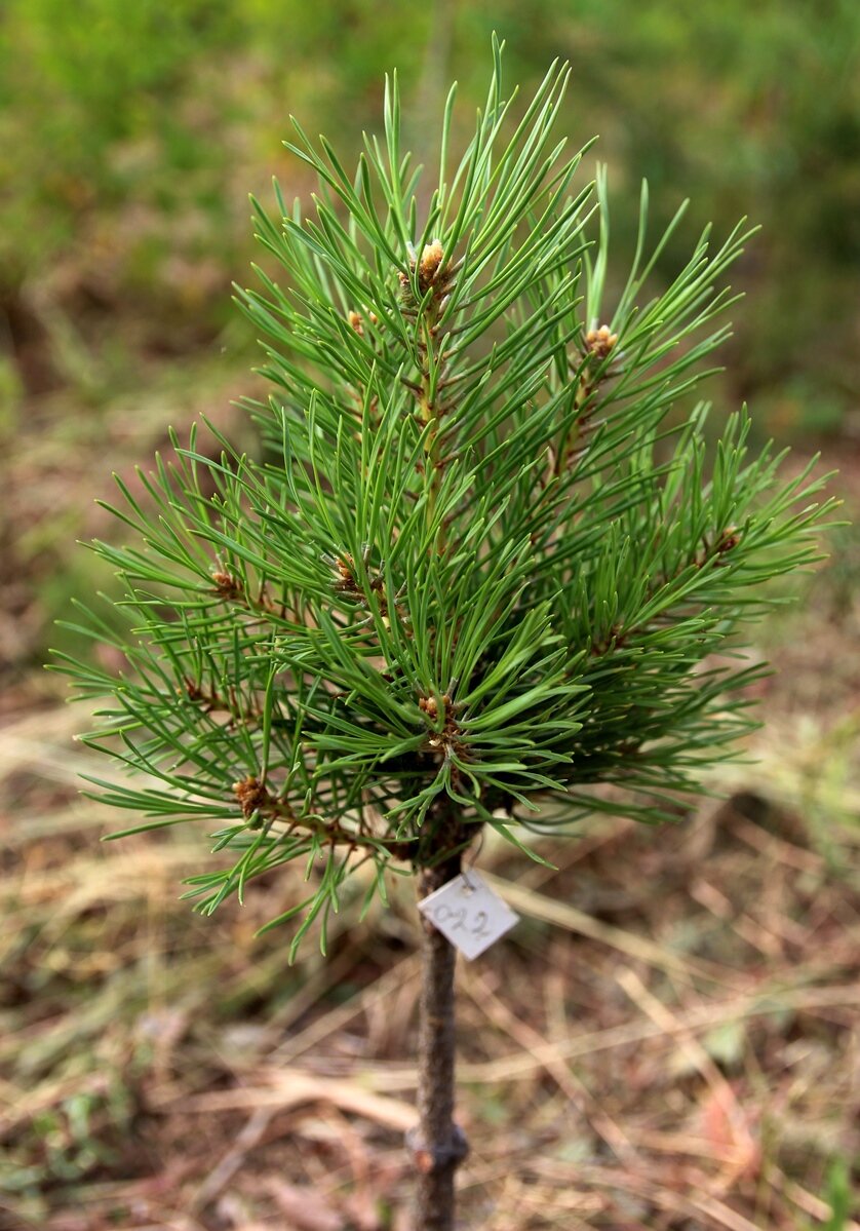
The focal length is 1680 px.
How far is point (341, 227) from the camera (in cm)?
43.4
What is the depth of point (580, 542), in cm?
47.9
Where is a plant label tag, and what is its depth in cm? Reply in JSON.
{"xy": [468, 914], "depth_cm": 51.2}
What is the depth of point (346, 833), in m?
0.484
